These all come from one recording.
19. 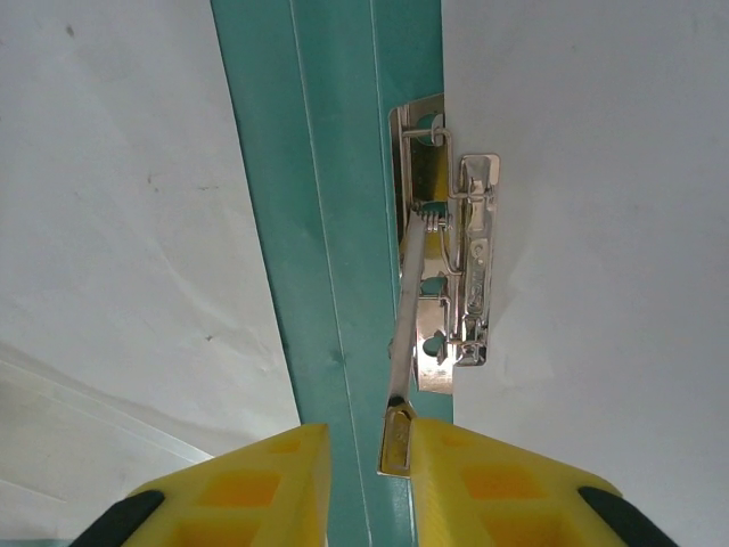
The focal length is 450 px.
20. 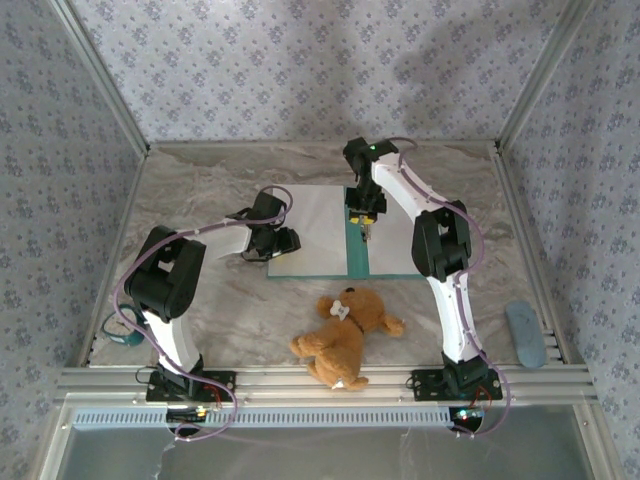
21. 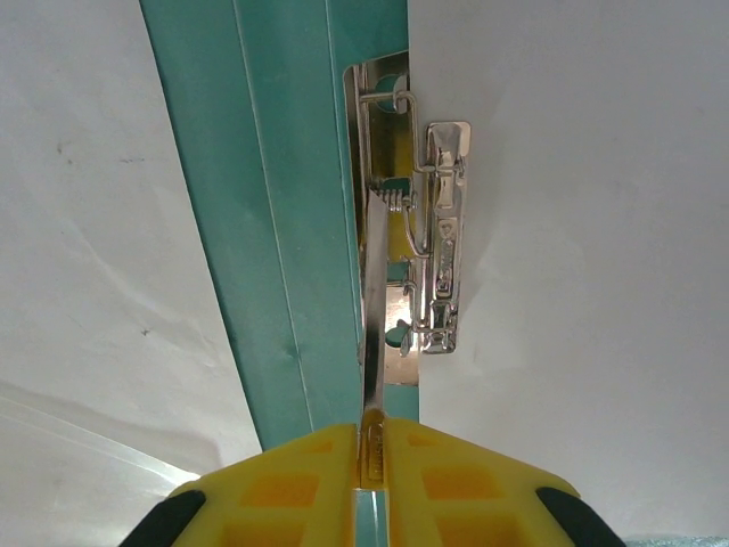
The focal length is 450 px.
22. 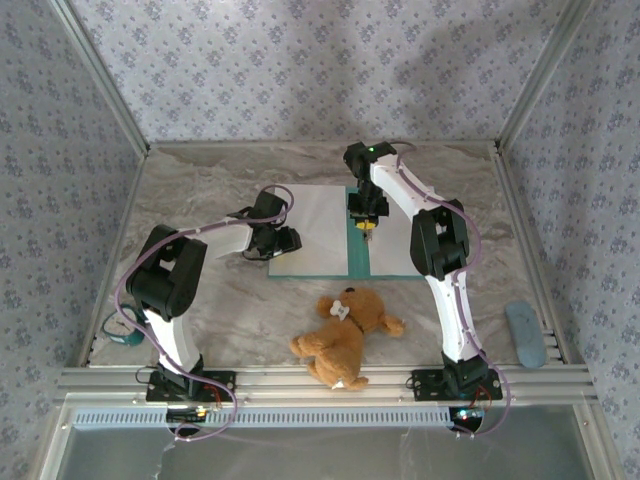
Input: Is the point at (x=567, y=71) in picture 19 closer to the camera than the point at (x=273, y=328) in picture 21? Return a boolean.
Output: True
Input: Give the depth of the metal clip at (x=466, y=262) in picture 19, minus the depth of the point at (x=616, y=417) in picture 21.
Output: -2.4 cm.
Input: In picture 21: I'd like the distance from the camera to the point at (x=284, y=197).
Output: 11.8 cm.
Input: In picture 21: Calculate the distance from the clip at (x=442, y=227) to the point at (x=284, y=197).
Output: 4.3 cm.
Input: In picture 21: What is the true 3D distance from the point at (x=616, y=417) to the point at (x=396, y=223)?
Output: 11.2 cm.
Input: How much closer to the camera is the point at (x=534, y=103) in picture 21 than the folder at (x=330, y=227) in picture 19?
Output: 2.8 cm.
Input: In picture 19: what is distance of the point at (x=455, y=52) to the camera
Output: 11.3 cm.
